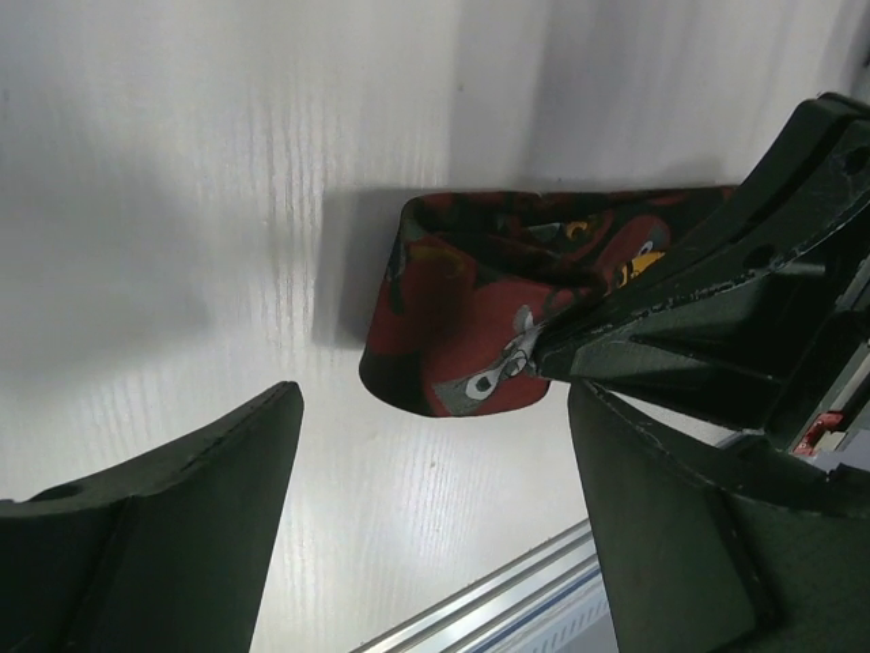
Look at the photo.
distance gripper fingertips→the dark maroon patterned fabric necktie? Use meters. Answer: About 0.045 metres
